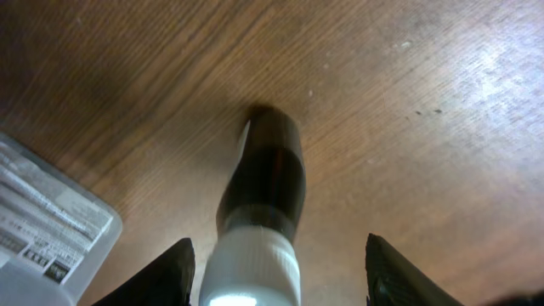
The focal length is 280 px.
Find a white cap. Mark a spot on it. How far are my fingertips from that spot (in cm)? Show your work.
Where the fingertips would meet: pixel (268, 253), depth ≈ 9.5 cm
White cap: pixel (252, 274), depth ≈ 7.4 cm
Ahead = object depth - fingertip depth = 7.4 - 9.5 = -2.1 cm
Right of the fingertips ≈ -0.5 cm
Down from the fingertips ≈ -0.2 cm
Total distance = √(ahead² + right² + down²) = √((-2.1)² + (-0.5)² + (-0.2)²) = 2.2 cm
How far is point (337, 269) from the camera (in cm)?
22.8
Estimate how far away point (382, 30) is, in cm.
14.3
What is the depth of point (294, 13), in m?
0.14
